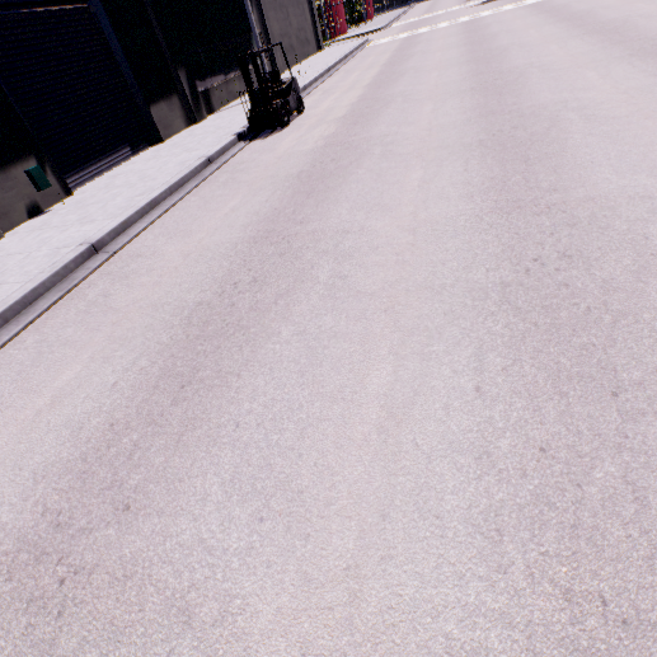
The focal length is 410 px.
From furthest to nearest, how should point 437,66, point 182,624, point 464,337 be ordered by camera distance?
point 437,66
point 464,337
point 182,624

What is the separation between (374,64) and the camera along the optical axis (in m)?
21.0

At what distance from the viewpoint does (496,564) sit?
7.51ft

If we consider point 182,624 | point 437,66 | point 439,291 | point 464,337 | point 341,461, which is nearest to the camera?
point 182,624

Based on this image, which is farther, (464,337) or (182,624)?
(464,337)

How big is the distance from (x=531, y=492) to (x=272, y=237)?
527cm

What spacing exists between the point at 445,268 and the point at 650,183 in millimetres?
2953

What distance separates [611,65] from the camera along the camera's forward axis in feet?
32.8

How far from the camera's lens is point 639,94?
7.87 metres

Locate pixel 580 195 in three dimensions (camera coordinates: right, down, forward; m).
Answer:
(3.28, -1.74, 5.36)

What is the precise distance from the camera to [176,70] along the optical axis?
16.0 metres

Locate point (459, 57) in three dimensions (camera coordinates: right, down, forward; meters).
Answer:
(5.17, -10.74, 16.24)

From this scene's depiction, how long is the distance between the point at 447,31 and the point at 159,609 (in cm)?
3131

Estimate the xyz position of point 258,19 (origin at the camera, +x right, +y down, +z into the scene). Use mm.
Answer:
(-4020, -17659, 23284)

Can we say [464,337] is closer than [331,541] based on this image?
No

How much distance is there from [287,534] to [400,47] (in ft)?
92.8

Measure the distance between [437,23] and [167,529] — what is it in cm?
3863

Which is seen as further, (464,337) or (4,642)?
(464,337)

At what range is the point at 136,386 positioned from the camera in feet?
14.2

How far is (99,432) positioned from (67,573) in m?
1.34

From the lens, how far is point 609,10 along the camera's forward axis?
16.6 meters

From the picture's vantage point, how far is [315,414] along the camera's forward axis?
11.3 feet

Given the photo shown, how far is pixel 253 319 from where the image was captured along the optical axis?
4.83 meters
